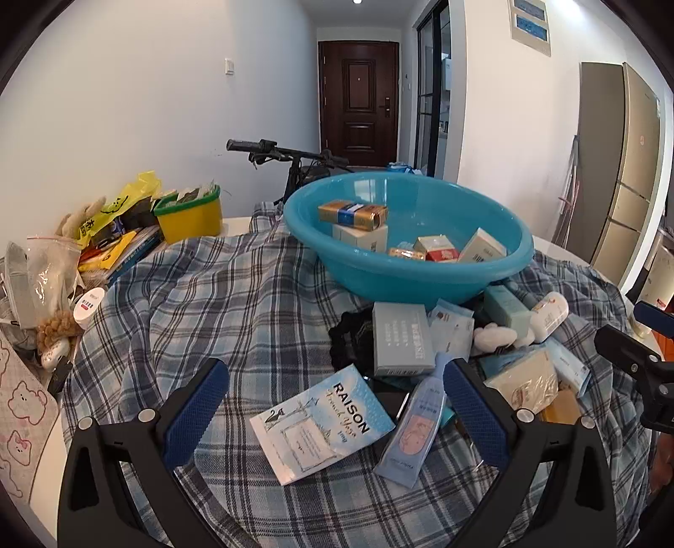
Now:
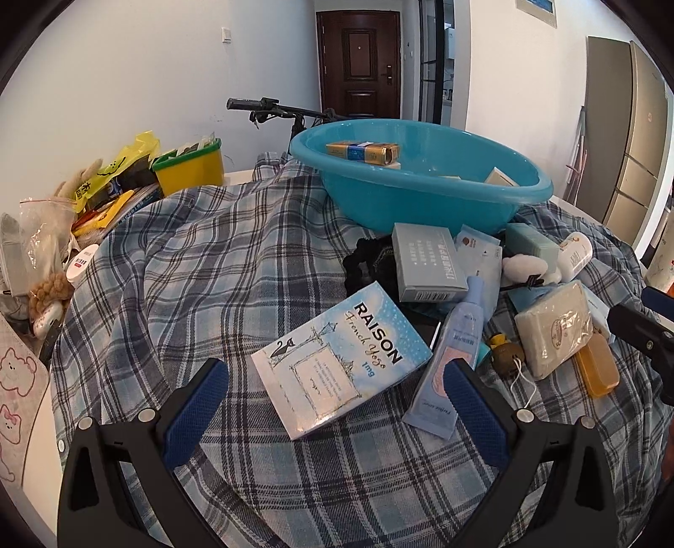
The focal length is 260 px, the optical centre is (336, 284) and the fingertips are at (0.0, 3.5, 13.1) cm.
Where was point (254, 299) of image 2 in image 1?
[251, 365]
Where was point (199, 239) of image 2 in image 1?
[199, 294]
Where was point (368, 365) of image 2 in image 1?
[342, 434]
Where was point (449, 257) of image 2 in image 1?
[421, 336]
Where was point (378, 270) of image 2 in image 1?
[358, 343]
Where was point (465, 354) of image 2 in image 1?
[428, 420]
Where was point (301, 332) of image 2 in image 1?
[290, 404]
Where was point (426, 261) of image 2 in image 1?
[399, 342]
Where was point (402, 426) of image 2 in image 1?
[372, 476]
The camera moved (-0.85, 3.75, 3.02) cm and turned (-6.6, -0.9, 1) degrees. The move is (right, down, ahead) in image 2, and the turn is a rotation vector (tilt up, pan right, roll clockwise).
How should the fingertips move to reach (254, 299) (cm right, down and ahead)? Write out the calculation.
Match in image 1: (251, 365)
Lens distortion: too large to triangulate
Estimated depth ~ 19.6 cm
Right of the camera ~ -6.4 cm
Down from the camera ~ 1.1 cm
Offset = (right, down, depth) - fingertips = (-6.4, 1.1, 19.6) - (0.0, 3.5, 13.1) = (-6.4, -2.4, 6.5) cm
Between the fingers? no
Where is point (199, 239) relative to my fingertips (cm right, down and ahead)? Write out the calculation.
Match in image 1: (199, 294)
Lens distortion: too large to triangulate
Estimated depth ~ 30.2 cm
Right of the camera ~ -18.0 cm
Down from the camera ~ -5.9 cm
Offset = (right, down, depth) - fingertips = (-18.0, -5.9, 30.2) - (0.0, 3.5, 13.1) = (-18.0, -9.4, 17.1) cm
Between the fingers? no
